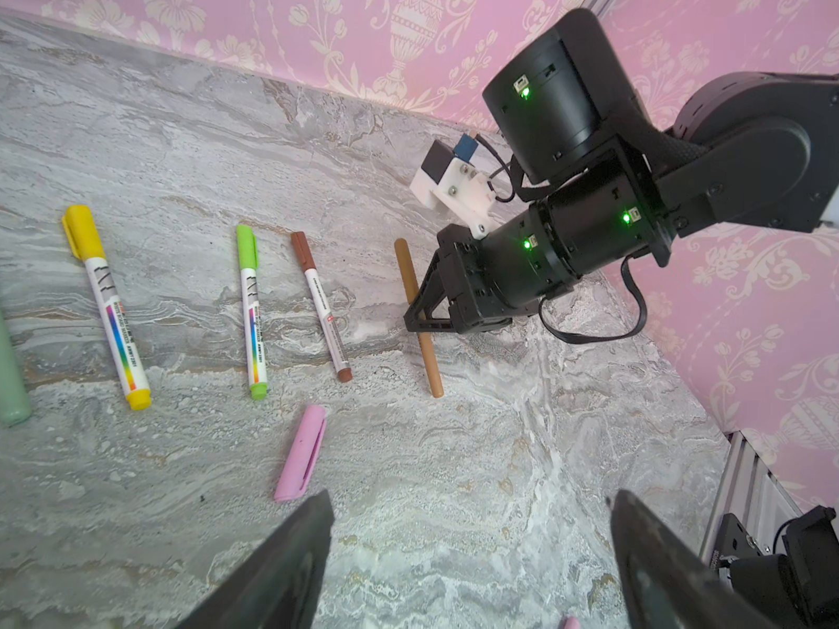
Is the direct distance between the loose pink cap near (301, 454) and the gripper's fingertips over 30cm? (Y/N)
N
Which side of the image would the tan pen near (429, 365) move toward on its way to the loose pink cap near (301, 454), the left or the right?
left
